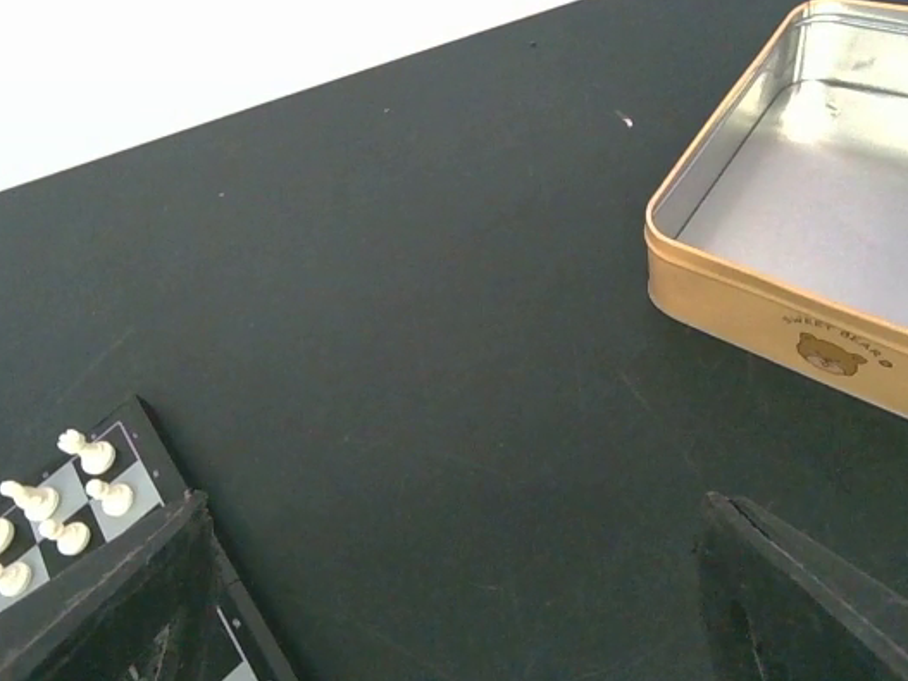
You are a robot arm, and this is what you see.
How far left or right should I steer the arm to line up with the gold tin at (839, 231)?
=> 0.192 m right
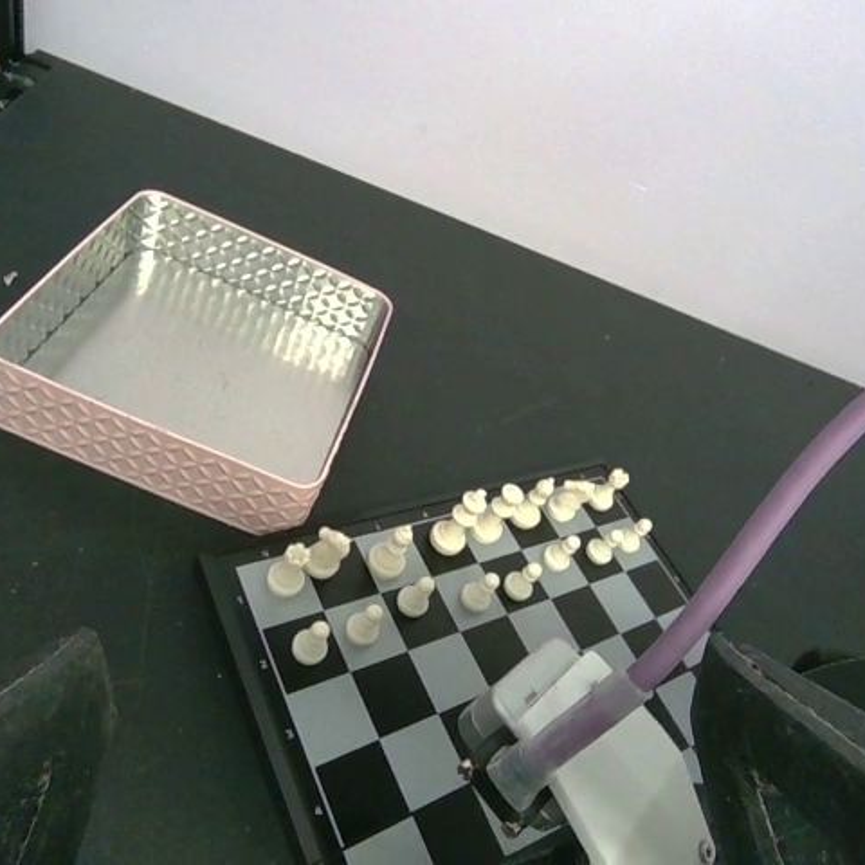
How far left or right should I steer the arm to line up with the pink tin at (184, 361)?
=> 0.133 m left
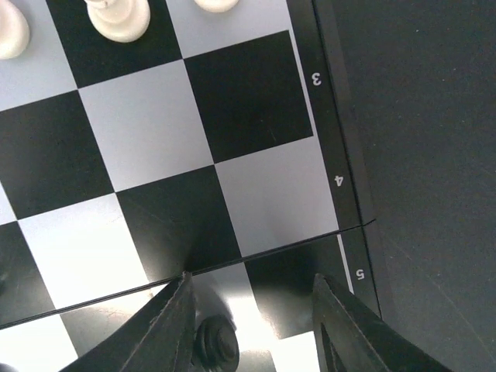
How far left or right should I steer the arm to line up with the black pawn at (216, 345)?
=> 0.011 m left
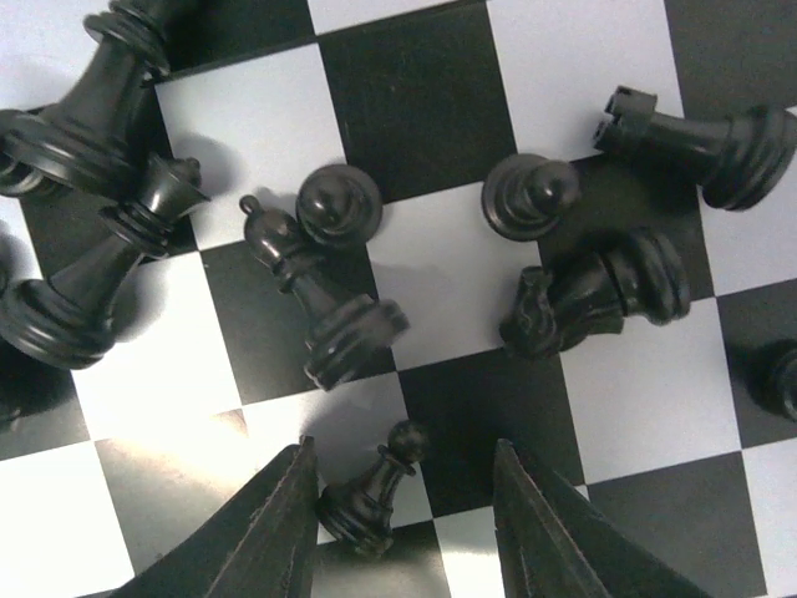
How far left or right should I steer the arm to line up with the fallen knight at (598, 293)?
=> 0.032 m right
